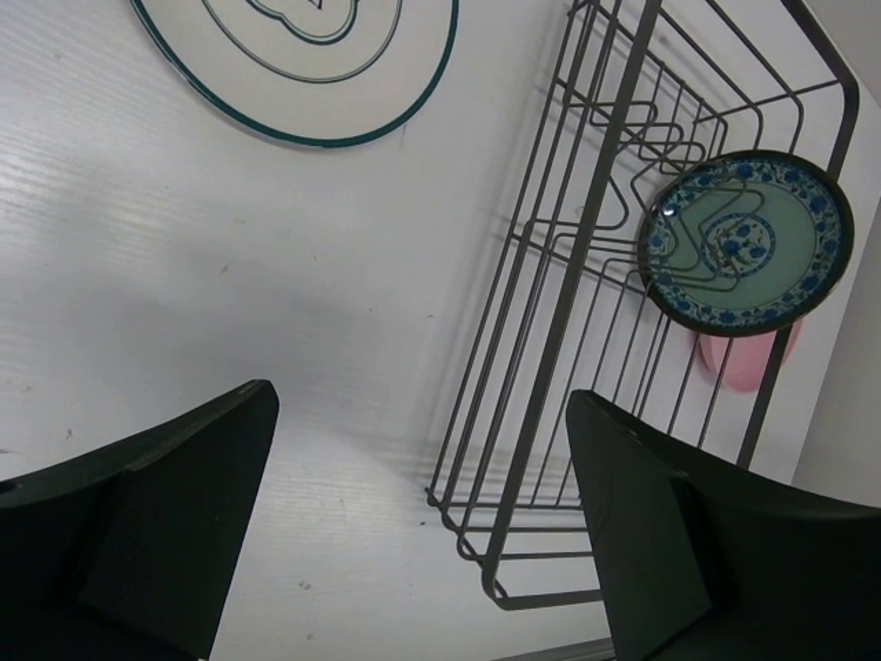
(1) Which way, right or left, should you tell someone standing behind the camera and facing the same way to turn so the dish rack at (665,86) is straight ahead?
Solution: right
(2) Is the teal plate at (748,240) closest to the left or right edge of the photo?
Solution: right
